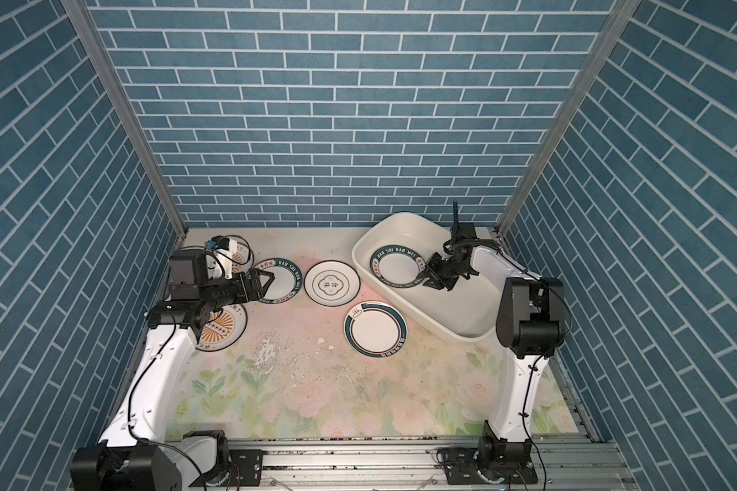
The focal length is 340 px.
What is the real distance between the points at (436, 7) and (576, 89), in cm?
43.8
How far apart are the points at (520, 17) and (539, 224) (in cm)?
58.0
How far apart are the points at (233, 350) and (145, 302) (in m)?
0.347
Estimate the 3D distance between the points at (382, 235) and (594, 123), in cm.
62.8
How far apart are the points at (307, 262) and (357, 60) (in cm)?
60.2
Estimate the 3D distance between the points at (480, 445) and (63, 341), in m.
0.900
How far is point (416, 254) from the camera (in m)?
1.133
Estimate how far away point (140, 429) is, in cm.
40.9
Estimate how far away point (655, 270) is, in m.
0.686
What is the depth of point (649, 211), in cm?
69.8
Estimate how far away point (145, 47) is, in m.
0.811
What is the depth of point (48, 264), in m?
0.667
